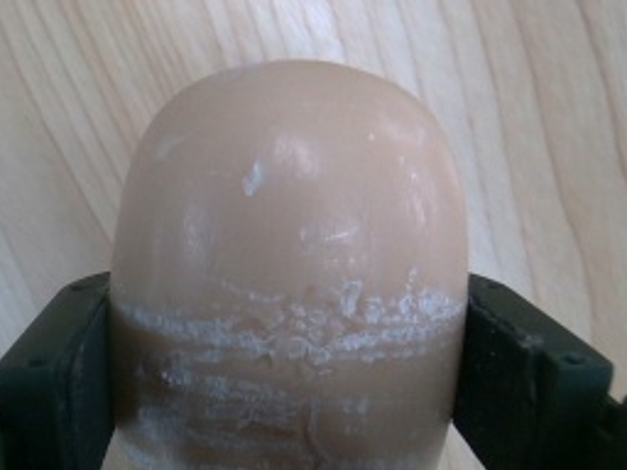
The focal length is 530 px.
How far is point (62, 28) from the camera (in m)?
0.109
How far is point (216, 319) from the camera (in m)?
0.074
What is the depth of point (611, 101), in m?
0.114
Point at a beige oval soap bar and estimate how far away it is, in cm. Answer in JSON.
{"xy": [287, 292], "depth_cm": 7.2}
